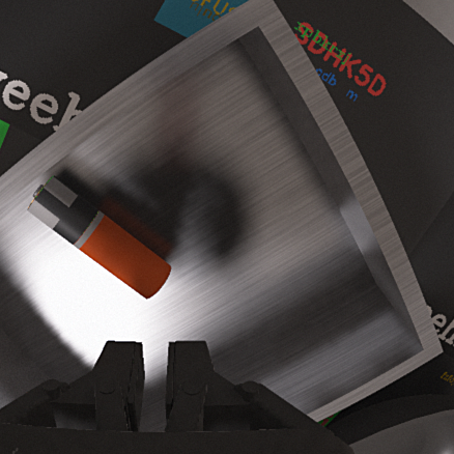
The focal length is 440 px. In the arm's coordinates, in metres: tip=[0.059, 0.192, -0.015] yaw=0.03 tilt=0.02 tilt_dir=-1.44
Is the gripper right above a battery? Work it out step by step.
Battery: pixel (98, 237)
Spot straight below the gripper: (160, 307)
Error right in the picture ≈ -0.018 m
Error up in the picture ≈ 0.034 m
Picture right, in the arm's axes = (cos(yaw), sin(yaw)) = (cos(0.03), sin(0.03)) = (1.000, 0.030)
Picture up, in the arm's axes = (-sin(yaw), cos(yaw)) = (-0.030, 1.000)
Move = error right × picture right + error up × picture up = -0.018 × (1.000, 0.030) + 0.034 × (-0.030, 1.000) = (-0.019, 0.033) m
Target = tip + move = (0.059, 0.192) + (-0.019, 0.033) = (0.040, 0.225) m
Distance to move = √((-0.019)² + 0.033²) = 0.038 m
Lined up (within 0.02 m)? 0.038 ≥ 0.02, so no
